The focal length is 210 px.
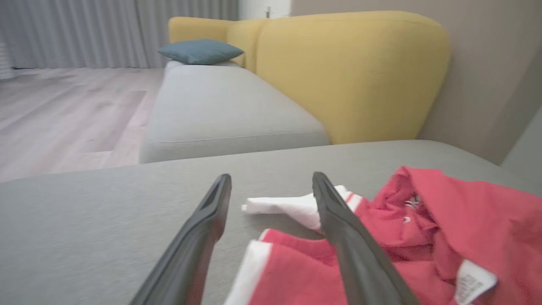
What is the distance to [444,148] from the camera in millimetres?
544

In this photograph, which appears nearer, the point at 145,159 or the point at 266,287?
the point at 266,287

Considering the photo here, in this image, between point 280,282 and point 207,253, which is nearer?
point 207,253

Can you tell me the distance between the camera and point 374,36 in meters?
0.547

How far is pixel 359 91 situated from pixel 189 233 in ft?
2.107

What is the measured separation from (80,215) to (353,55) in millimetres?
702

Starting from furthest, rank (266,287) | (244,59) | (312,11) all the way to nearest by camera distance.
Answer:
(244,59)
(312,11)
(266,287)

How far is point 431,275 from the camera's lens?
17.0cm

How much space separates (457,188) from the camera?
20.3 cm

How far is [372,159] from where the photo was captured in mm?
421

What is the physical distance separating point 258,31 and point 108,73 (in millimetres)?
2307

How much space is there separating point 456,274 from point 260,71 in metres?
1.452

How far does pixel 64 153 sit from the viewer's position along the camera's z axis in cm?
99.5

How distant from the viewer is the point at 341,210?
79mm

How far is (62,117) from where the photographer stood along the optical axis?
1347 millimetres

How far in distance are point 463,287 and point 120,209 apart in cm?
35.3

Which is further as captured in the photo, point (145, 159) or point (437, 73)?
point (437, 73)

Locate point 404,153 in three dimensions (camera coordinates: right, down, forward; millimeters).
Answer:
(302, -20, 465)

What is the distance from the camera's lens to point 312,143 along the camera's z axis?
2.131 ft

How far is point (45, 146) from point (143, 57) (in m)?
2.537

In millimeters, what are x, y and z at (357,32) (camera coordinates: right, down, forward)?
(253, -378, 596)

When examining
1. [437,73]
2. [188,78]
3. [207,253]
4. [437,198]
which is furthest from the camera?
[188,78]

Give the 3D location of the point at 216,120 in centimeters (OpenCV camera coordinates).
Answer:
(-15.6, -11.6, 58.9)
